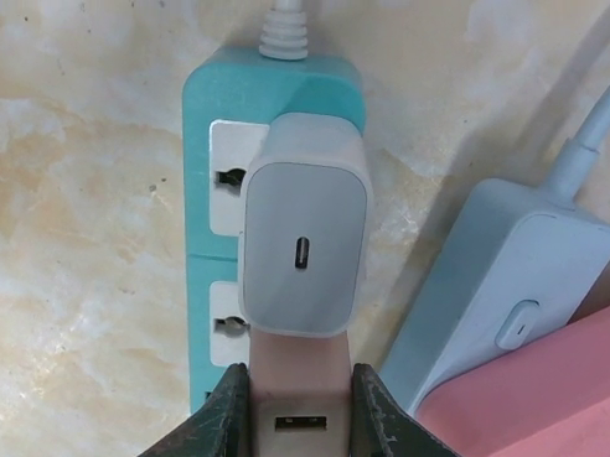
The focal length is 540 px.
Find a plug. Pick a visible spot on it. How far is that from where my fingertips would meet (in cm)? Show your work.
Where the fingertips would meet: at (308, 371), depth ≈ 14.9 cm
Plug: at (305, 185), depth ≈ 10.8 cm
Forward = object depth - fingertip depth = 10.8 - 14.9 = -4.1 cm
Right of the fingertips ≈ 0.1 cm
Down from the fingertips ≈ -4.3 cm
Distance = √(forward² + right² + down²) = √((-4.1)² + 0.1² + (-4.3)²) = 5.9 cm
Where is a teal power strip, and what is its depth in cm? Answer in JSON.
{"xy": [243, 88], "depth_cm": 13.8}
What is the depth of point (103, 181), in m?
0.18
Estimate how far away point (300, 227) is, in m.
0.11
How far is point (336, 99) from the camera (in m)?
0.14
